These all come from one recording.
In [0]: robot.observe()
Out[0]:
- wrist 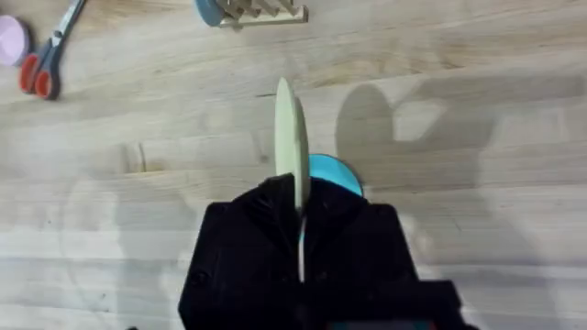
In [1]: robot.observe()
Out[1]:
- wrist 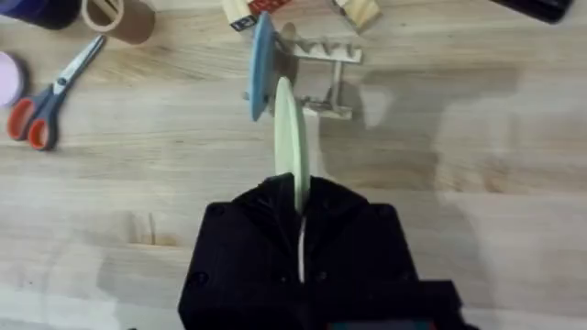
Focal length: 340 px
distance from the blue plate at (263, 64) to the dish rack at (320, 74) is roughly 4.7 inches
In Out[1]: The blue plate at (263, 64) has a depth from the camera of 12.2 inches.
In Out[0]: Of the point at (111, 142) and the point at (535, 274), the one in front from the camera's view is the point at (535, 274).
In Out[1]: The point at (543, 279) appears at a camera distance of 14.9 inches.
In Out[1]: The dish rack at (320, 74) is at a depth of 16.2 inches.
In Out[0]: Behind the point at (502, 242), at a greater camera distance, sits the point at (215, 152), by 3.9 inches.
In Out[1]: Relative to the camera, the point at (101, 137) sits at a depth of 18.8 inches.
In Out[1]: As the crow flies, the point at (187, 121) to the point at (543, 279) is 18.5 inches.
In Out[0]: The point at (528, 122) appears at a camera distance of 14.1 inches.
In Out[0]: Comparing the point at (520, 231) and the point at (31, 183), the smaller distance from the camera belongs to the point at (520, 231).
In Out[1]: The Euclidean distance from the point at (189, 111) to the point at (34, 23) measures 9.5 inches.
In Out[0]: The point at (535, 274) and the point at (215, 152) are 16.3 inches apart.
